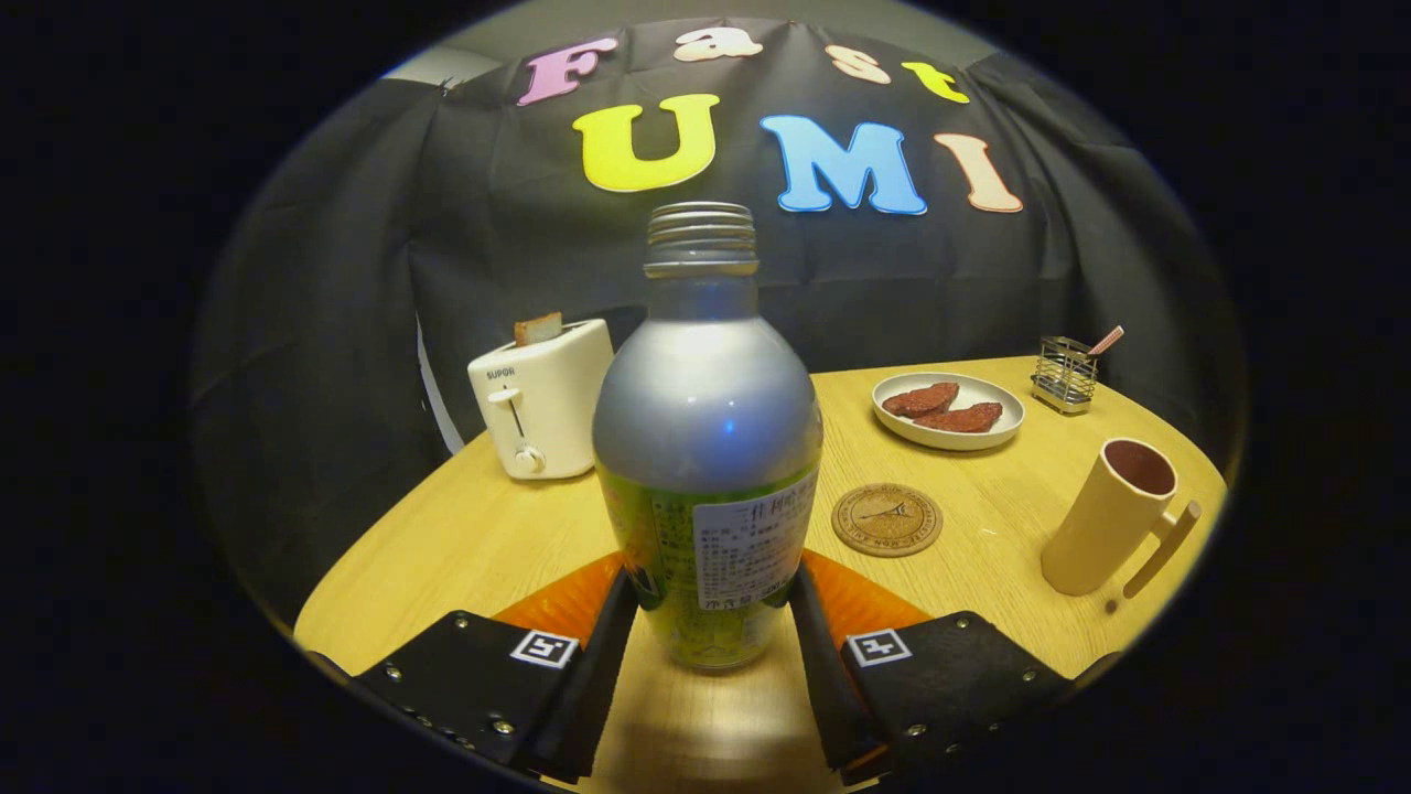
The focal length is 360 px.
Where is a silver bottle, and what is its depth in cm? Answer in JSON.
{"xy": [708, 422], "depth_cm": 7.3}
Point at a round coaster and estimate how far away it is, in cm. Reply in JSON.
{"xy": [884, 511], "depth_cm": 25.2}
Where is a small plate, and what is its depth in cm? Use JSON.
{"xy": [977, 389], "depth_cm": 41.0}
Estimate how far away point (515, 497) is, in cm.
33.0
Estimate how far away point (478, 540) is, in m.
0.265
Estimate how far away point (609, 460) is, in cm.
8.2
